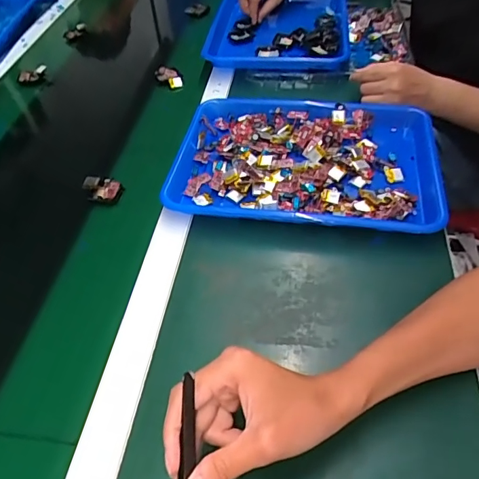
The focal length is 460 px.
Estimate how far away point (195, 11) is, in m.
1.026
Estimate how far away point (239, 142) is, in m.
0.599
